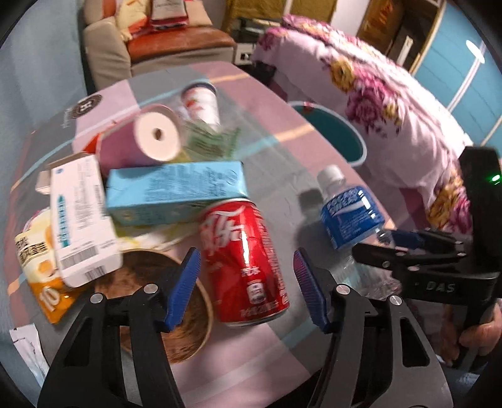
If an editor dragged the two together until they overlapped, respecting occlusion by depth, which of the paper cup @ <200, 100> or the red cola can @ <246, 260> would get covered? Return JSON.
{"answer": "the paper cup"}
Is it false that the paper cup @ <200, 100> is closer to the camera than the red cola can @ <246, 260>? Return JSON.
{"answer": "yes"}
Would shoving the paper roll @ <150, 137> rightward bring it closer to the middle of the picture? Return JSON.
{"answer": "yes"}
